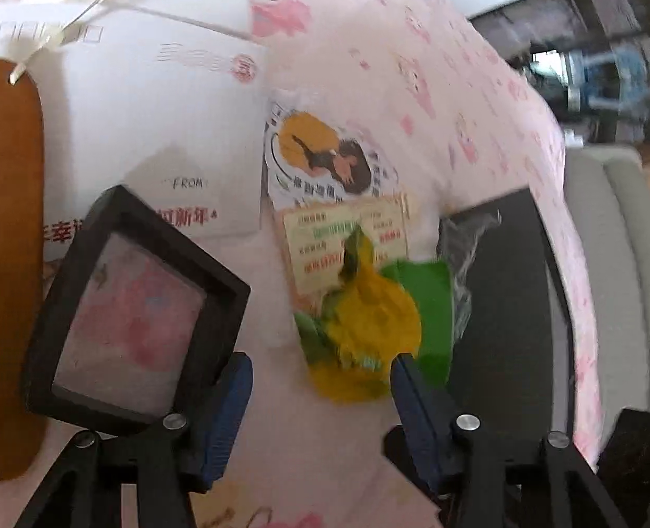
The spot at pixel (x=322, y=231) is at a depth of 16.6 cm.
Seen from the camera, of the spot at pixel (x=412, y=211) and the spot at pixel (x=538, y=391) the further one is the spot at pixel (x=412, y=211).
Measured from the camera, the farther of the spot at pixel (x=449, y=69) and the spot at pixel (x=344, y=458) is the spot at pixel (x=449, y=69).
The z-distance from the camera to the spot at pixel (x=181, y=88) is 9.9 cm.
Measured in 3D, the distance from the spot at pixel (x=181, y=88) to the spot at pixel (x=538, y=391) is 24.8 cm.
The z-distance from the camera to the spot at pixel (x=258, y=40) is 15.8 cm.
